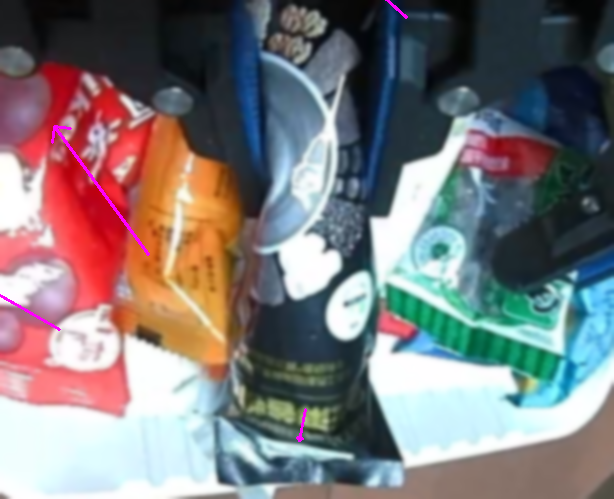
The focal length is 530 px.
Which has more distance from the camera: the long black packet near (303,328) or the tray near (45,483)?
the tray
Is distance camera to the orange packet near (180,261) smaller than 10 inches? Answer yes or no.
yes
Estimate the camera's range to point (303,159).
3.6 inches
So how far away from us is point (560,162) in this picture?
5.9 inches
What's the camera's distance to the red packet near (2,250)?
3.7 inches
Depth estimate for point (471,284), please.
6.2 inches
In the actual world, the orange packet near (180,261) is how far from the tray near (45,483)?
3.8 inches
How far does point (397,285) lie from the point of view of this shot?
6.3 inches
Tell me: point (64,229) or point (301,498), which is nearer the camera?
point (64,229)
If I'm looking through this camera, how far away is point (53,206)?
3.8 inches
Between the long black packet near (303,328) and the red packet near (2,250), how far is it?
2.5 inches
